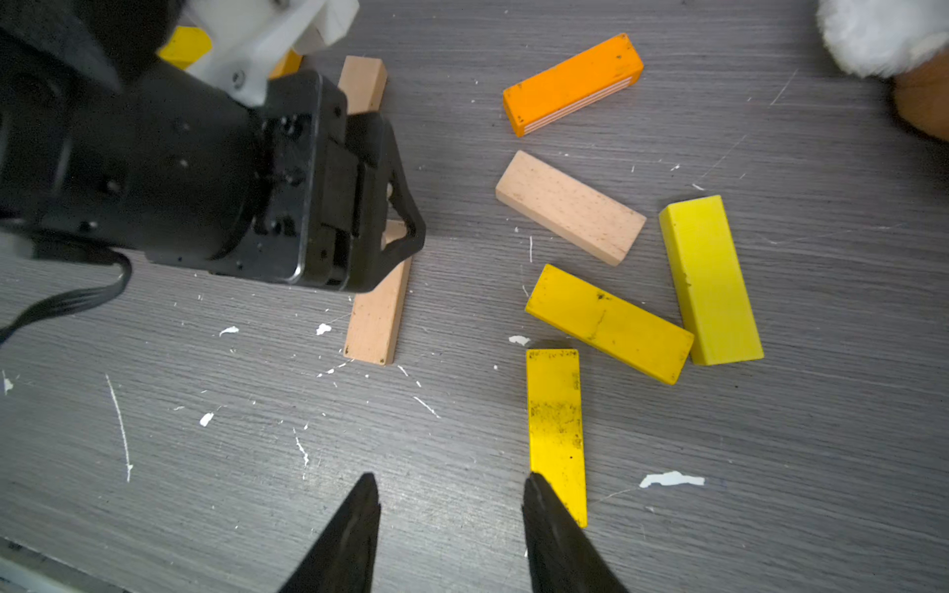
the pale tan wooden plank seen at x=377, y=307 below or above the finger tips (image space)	above
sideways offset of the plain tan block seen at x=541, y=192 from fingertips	right: 2.0 in
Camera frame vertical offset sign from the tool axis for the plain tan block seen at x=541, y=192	up
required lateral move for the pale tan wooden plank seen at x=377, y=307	left
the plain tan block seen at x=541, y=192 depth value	8.3 in
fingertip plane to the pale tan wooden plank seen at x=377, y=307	5.1 in
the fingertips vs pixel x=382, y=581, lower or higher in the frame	higher
